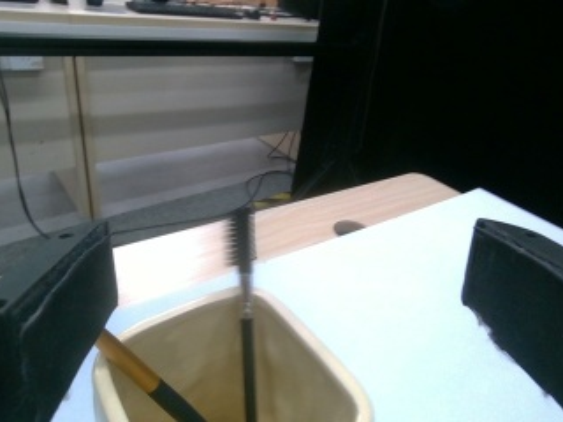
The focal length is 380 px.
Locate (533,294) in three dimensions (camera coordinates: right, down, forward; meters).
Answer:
(0.049, 0.016, 0.078)

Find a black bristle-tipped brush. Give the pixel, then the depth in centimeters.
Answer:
(243, 264), 16.8 centimeters

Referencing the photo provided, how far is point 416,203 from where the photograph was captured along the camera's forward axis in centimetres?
56.6

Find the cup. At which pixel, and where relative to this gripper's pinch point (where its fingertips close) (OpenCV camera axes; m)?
(229, 370), offset (-0.027, 0.074, 0.080)

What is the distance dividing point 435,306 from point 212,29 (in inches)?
49.66

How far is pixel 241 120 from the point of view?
5.525 ft

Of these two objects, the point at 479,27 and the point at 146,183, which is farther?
the point at 146,183

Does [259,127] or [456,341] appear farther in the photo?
[259,127]

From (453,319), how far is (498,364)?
48mm

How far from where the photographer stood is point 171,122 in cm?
144.7

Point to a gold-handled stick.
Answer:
(141, 373)

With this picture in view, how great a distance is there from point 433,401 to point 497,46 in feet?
3.67

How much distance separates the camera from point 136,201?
5.248 feet

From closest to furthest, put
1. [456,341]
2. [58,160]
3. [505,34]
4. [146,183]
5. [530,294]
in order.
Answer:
[530,294] < [456,341] < [505,34] < [58,160] < [146,183]

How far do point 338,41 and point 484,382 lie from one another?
1.20 metres

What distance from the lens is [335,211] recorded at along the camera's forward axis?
1.675 feet

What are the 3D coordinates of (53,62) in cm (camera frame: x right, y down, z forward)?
(-67.4, -44.1, 107.1)

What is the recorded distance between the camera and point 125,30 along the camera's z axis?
1117mm

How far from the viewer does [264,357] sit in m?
0.19

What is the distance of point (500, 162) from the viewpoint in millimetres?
1136
